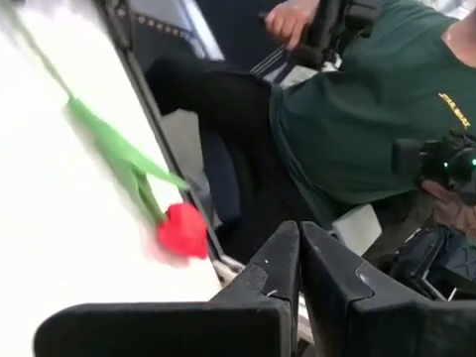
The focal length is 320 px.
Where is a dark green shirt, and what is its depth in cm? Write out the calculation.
Location: (403, 92)
Endpoints: (291, 175), (454, 54)
Apparent size = √((454 - 291)² + (175 - 54)²) = 203 px
Physical size ≈ 37.3 cm
Distance = focal length × physical size / apparent size = 320 × 37.3 / 203 = 58.8 cm
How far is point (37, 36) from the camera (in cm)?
23.1
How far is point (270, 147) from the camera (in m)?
0.731
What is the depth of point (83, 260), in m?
0.189
